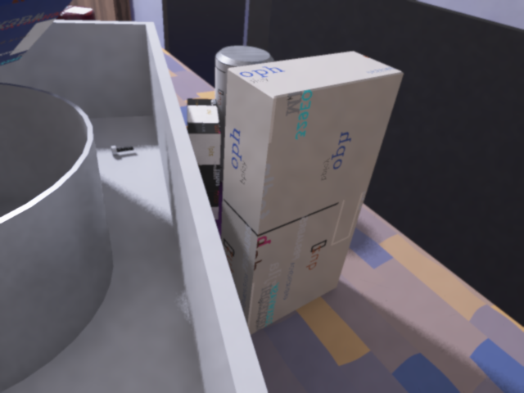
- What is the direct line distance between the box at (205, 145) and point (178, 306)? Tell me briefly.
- About 0.128 meters apart.
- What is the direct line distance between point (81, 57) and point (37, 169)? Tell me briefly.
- About 0.188 meters apart.
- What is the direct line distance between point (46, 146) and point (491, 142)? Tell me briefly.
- About 0.553 meters apart.
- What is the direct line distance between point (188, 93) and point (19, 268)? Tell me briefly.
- About 0.454 meters apart.
